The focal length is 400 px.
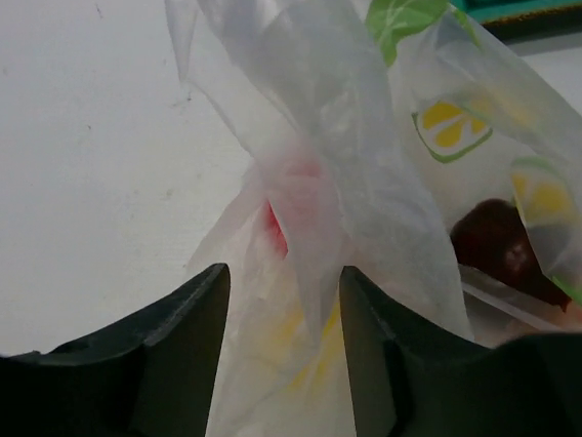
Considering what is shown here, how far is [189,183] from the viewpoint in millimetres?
346

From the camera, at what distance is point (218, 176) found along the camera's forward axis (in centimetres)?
34.3

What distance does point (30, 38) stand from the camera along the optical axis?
0.393m

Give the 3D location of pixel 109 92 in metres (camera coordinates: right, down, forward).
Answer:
(-0.167, -0.115, 0.371)

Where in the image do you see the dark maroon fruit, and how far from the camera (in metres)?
[498,239], 0.281 metres

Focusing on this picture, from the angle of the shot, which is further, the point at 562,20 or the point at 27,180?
the point at 27,180

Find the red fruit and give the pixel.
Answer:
(275,224)

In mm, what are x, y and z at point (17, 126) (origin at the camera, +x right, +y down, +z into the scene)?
(-255, -86, 377)

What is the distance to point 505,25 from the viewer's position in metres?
0.313

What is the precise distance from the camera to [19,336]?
34.0cm

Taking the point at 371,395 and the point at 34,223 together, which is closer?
the point at 371,395

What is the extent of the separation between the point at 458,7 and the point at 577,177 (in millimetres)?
159

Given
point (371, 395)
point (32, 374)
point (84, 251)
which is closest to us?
point (32, 374)

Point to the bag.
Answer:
(324,128)

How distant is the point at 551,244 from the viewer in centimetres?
27.3

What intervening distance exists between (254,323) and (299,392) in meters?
0.059

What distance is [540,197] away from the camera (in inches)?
11.19

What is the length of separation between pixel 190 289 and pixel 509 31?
334 millimetres

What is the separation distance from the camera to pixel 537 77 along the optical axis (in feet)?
1.018

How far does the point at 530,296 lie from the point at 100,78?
402mm
